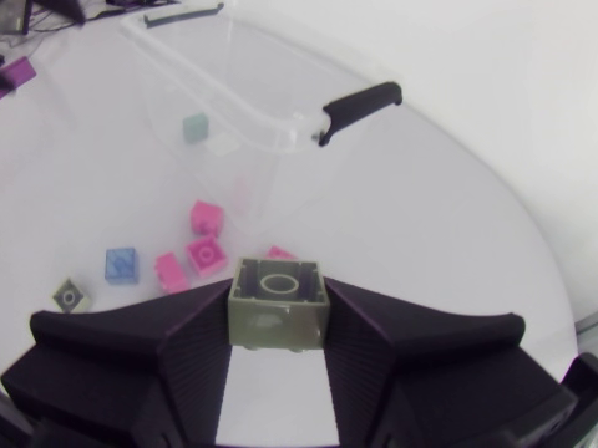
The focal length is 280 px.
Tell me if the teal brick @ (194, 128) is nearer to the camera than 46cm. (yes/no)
Yes.
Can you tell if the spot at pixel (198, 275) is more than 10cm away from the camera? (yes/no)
Yes.
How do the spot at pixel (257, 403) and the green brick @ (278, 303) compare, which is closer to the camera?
The green brick @ (278, 303).
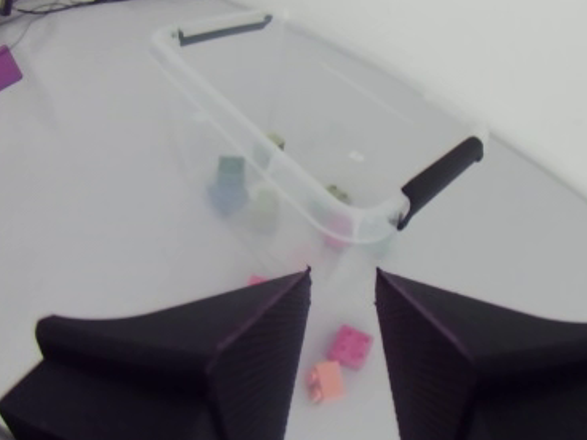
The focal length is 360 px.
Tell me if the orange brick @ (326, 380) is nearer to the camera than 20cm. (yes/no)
No.
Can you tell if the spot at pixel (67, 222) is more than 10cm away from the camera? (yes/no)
Yes.
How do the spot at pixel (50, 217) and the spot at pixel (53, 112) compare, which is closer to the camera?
The spot at pixel (50, 217).
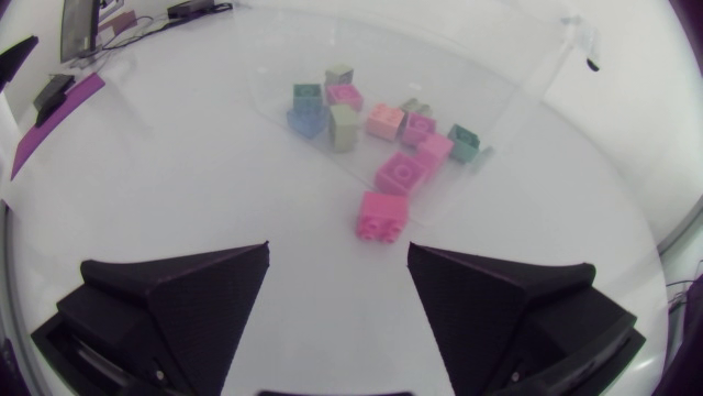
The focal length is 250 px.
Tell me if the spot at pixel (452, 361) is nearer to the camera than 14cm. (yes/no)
Yes.
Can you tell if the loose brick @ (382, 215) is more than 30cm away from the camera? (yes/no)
No.
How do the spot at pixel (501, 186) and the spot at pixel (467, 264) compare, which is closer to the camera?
The spot at pixel (467, 264).
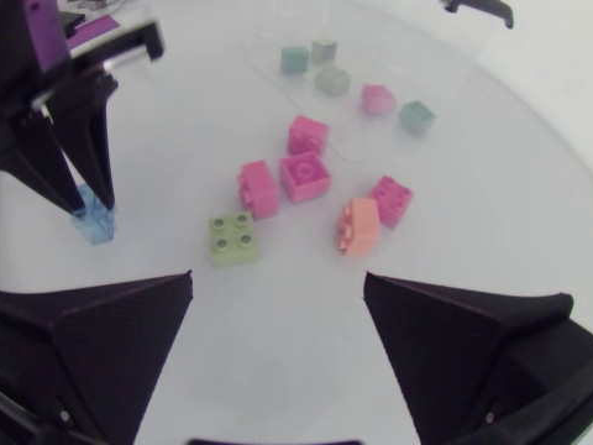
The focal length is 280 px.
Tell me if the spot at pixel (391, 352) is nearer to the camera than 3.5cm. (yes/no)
No.
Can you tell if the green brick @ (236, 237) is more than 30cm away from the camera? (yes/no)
No.
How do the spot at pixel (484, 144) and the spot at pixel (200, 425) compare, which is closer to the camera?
The spot at pixel (200, 425).
